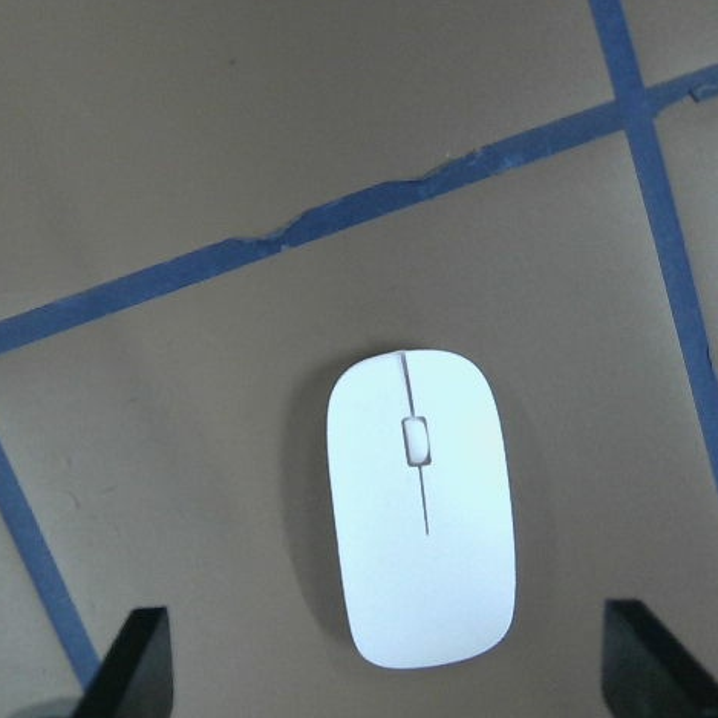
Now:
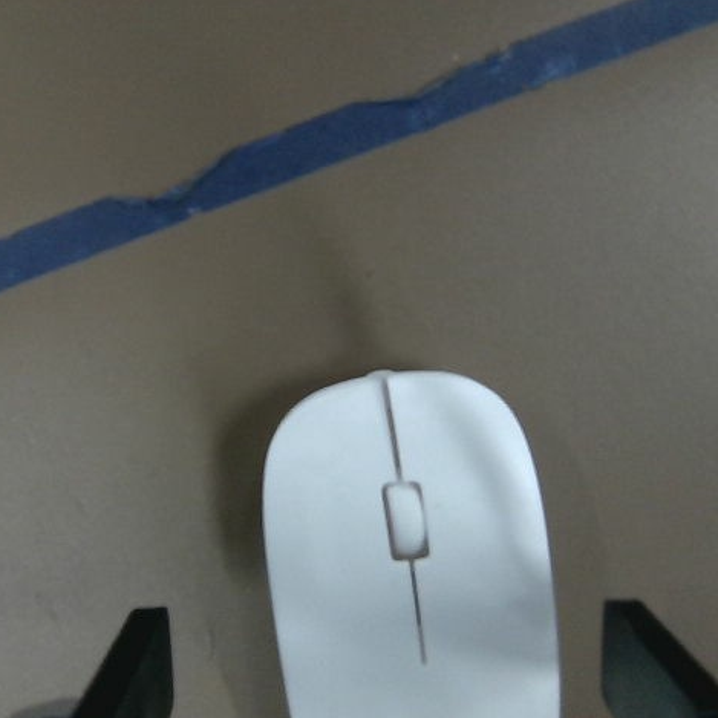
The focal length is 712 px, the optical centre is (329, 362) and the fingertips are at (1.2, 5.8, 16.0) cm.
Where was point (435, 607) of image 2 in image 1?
[434, 496]
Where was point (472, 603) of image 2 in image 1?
[458, 496]
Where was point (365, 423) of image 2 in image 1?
[391, 380]
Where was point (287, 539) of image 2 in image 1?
[341, 452]
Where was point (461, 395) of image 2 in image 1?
[452, 364]
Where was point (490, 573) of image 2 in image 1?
[469, 476]
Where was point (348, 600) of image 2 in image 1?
[379, 491]
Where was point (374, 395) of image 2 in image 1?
[396, 364]
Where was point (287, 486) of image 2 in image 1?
[341, 419]
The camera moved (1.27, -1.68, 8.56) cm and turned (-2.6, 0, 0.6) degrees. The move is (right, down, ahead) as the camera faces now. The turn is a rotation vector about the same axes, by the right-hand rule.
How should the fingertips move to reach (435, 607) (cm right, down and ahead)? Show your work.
Same point in image 1: (434, 496)
Lens distortion: small
Without the rotation = (434, 496) rotated by (2.6, 0, -0.6) degrees = (434, 462)
Disparity in y = 462 - 607 = -145 px
Pixels from centre = 462 - 362 = 100 px
Depth = (focal length * move down - pixels from centre * move ahead) / disparity = (712 * (-1.68) - 100 * 8.56) / (-145) = (-1196.16 - 856) / (-145) = -2052.16 / (-145) = 14.2 cm
Right of the camera = (x - centre x) * depth / focal length = (435 - 329) * 14.2 / 712 = 2.1 cm
Down from the camera = (y - centre y) * depth / focal length = (607 - 362) * 14.2 / 712 = 4.9 cm
Offset = (right, down, depth) - fingertips = (2.1, 4.9, 14.2) - (1.2, 5.8, 16.0) = (0.9, -0.9, -1.8) cm
Would closing now pinch that exact spot? maybe
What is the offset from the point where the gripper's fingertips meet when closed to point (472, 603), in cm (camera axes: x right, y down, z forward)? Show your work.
Same point in image 1: (458, 496)
Lens distortion: small
Without the rotation = (458, 496) rotated by (2.6, 0, -0.6) degrees = (458, 461)
Disparity in y = 461 - 603 = -142 px
Pixels from centre = 461 - 362 = 99 px
Depth = (focal length * move down - pixels from centre * move ahead) / disparity = (712 * (-1.68) - 99 * 8.56) / (-142) = (-1196.16 - 847.44) / (-142) = -2043.6 / (-142) = 14.4 cm
Right of the camera = (x - centre x) * depth / focal length = (472 - 329) * 14.4 / 712 = 2.9 cm
Down from the camera = (y - centre y) * depth / focal length = (603 - 362) * 14.4 / 712 = 4.9 cm
Offset = (right, down, depth) - fingertips = (2.9, 4.9, 14.4) - (1.2, 5.8, 16.0) = (1.7, -0.9, -1.6) cm
Would closing now pinch that exact spot? maybe
